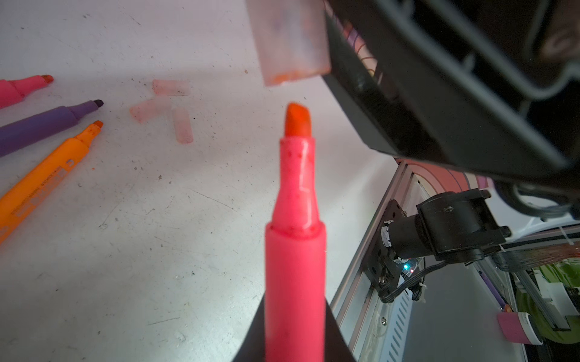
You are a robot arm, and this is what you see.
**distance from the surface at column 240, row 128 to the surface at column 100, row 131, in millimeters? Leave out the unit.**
141

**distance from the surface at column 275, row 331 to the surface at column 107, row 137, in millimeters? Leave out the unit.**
218

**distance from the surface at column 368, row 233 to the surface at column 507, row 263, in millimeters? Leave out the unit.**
740

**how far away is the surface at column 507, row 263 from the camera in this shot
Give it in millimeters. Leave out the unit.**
708

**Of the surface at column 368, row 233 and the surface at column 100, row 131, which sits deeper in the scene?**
surface at column 368, row 233

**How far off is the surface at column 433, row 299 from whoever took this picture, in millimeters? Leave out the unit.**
386

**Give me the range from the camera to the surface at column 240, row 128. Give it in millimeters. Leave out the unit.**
276

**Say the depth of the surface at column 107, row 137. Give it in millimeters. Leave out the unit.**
181

